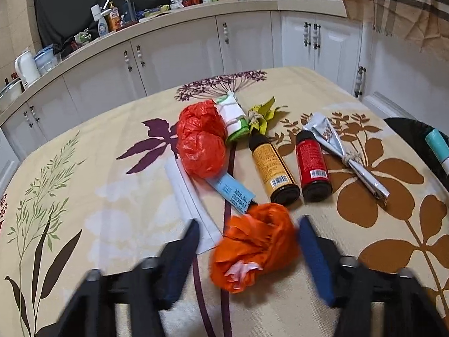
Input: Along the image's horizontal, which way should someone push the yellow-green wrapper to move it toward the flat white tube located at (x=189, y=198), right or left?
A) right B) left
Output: B
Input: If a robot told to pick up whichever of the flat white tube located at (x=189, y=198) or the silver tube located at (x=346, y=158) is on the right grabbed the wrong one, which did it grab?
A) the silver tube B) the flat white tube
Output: B
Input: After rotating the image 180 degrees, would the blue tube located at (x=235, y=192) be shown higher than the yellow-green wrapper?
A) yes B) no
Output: A
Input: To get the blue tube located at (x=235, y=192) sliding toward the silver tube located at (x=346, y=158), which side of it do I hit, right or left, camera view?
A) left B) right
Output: A
